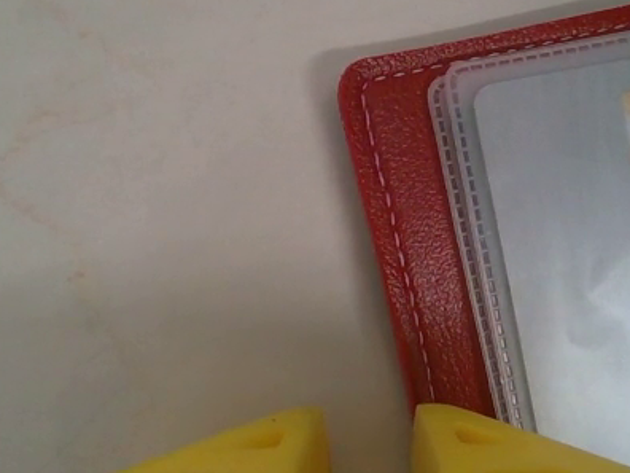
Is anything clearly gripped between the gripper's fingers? No, nothing clearly gripped
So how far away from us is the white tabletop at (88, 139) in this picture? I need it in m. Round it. 0.09
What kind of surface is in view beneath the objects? It is a smooth, pale off-white surface with faint brownish veins.
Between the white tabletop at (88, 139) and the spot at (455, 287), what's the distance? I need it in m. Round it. 0.06
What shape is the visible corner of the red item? Rounded
